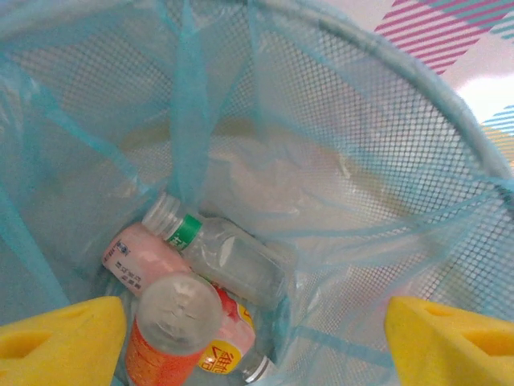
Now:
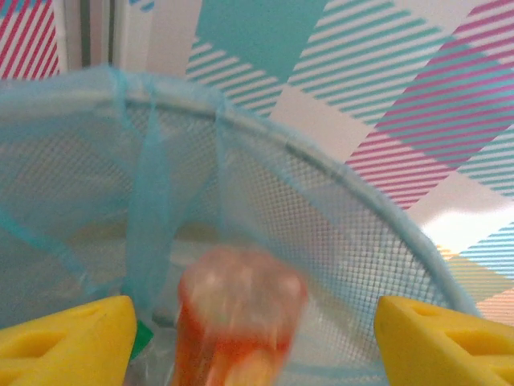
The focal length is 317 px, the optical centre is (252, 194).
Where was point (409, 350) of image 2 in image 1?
on the gripper
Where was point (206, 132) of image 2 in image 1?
[237, 16]
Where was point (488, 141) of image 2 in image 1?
out of view
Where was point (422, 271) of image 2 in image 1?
[452, 131]
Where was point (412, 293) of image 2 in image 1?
[442, 152]
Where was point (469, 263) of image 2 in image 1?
[489, 132]
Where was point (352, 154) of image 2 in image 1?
[375, 29]
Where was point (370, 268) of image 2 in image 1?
[402, 135]
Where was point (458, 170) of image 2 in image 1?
[490, 31]
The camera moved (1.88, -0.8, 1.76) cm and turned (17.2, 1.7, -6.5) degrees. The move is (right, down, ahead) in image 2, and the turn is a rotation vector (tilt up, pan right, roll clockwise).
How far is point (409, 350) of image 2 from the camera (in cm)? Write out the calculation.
In image 1: it moves with the camera, so can't triangulate
Estimated depth ≈ 7.5 cm
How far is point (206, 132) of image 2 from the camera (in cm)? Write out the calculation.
In image 1: (237, 16)
Lens distortion: small
With the camera's turn undone = (237, 16) rotated by (-17.2, -1.7, 6.5) degrees = (243, 125)
Parallax in x = 243 - 206 = 37 px
Pixels from centre = 243 - 252 = -9 px
Depth = (focal length × move right - pixels from centre × move ahead) / parallax = (317 × 1.88 - (-9) × 1.76) / 37 = (595.96 - (-15.84)) / 37 = 611.8 / 37 = 16.5 cm
